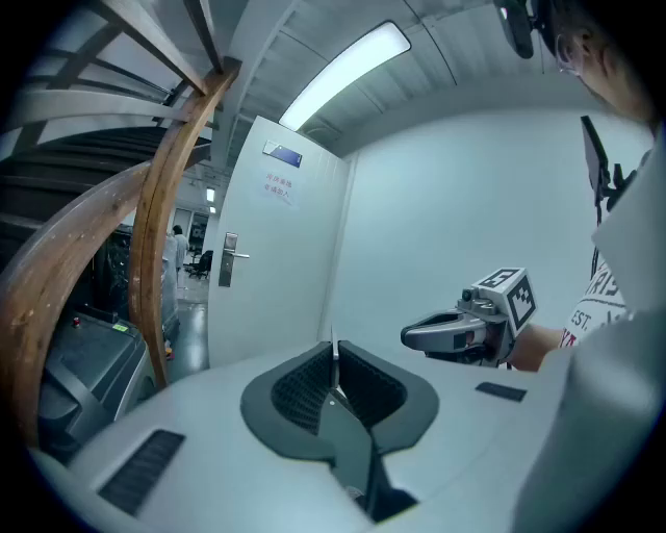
<question>Give me the range from the camera to the door @ (272, 259).</question>
<answer>1015 millimetres.</answer>
<question>Okay, the surface at (287, 192) versus the key @ (334, 359): which one's closer to the camera?</question>
<answer>The key @ (334, 359).</answer>
<question>Camera distance of the surface at (318, 320)?</question>
<answer>1287 millimetres.</answer>
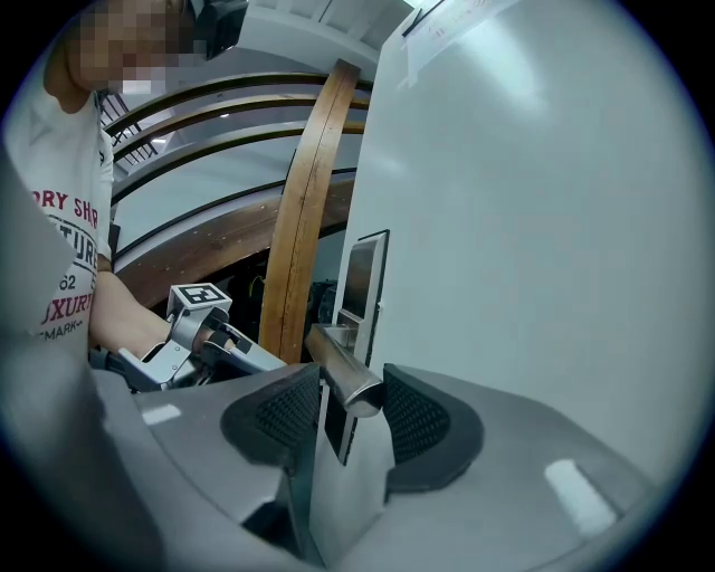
<question>Give me the range from the camera to the surface at (284, 222).</question>
<answer>546 millimetres.</answer>
<question>Okay, the surface at (339, 208) versus the surface at (210, 343): which one's closer to the camera?</question>
<answer>The surface at (210, 343).</answer>
<question>Camera distance of the surface at (381, 248)?</question>
<answer>209 millimetres.</answer>
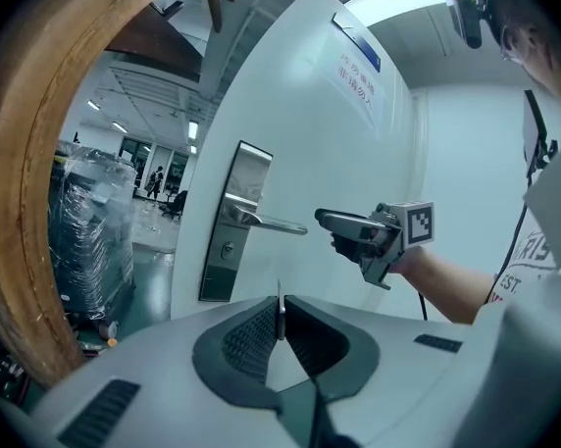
<question>Give me the range from the camera to the surface at (168, 205).</question>
<answer>3078 millimetres.</answer>
<question>Okay, the surface at (243, 174) versus the surface at (310, 136): which one's closer to the camera?</question>
<answer>The surface at (243, 174).</answer>
<question>Camera distance of the keyhole @ (226, 252)?</question>
<answer>271 millimetres.</answer>
